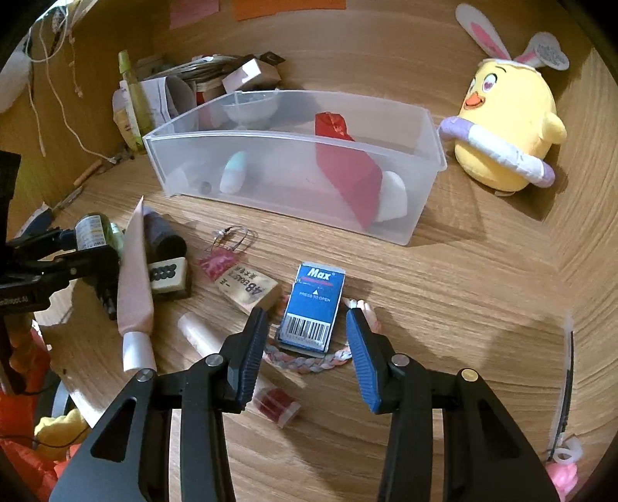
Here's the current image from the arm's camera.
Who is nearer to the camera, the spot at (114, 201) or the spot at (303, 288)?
The spot at (303, 288).

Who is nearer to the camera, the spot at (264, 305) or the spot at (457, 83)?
The spot at (264, 305).

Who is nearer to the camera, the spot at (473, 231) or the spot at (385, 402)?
The spot at (385, 402).

